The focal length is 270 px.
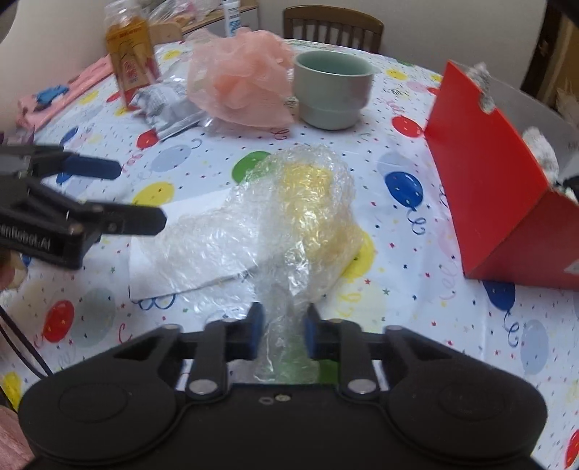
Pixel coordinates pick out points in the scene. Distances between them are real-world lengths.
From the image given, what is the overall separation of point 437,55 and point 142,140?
4.014ft

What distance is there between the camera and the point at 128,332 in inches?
6.28

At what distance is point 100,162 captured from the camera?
183 mm

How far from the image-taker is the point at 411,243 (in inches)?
7.80

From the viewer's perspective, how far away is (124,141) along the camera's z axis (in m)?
0.28

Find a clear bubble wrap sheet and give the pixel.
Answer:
[275,224]

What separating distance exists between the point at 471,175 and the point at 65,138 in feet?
1.82

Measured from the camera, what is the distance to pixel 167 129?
0.27 metres

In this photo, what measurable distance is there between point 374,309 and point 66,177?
37.6 centimetres

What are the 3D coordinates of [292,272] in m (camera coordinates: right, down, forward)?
(0.004, 0.012, 0.131)

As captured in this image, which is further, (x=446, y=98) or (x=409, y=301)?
(x=446, y=98)

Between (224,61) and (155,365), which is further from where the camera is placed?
(224,61)

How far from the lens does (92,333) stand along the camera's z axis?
15.7 cm

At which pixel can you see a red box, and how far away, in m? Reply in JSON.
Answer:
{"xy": [496, 174], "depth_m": 0.143}

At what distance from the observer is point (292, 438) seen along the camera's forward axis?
0.138 ft

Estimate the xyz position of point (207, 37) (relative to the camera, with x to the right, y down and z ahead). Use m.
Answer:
(-0.086, -0.234, 0.225)

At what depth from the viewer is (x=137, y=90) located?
304mm

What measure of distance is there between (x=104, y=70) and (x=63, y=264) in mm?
685

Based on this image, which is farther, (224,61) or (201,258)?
(224,61)
